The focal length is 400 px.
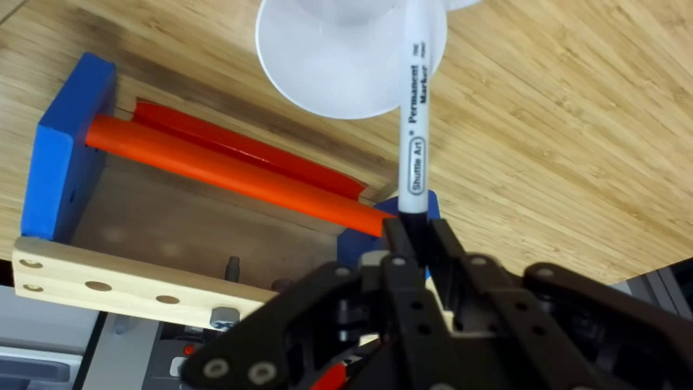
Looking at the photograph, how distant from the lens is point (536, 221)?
1.333ft

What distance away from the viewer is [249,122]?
29.3cm

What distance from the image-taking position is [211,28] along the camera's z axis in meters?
0.23

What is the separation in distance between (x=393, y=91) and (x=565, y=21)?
13.6cm

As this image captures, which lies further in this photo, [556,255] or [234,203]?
[556,255]

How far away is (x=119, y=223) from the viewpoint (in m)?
0.30

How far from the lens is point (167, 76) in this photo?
0.851 ft

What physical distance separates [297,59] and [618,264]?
19.49 inches

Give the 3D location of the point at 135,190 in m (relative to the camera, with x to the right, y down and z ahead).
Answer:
(-0.168, -0.005, 0.316)

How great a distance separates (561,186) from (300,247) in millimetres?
245

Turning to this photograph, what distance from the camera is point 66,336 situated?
1.997 ft

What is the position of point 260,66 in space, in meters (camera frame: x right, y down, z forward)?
(-0.055, -0.084, 0.255)

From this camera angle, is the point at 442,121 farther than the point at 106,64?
Yes

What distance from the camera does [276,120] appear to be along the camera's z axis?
0.29 metres

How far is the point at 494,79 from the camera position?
0.869 feet

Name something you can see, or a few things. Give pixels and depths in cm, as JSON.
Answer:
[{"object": "mug", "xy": [324, 65], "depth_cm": 16.9}, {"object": "marker", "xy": [414, 124], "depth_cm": 16.2}]

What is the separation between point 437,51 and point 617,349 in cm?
11.6

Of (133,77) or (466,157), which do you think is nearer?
(133,77)
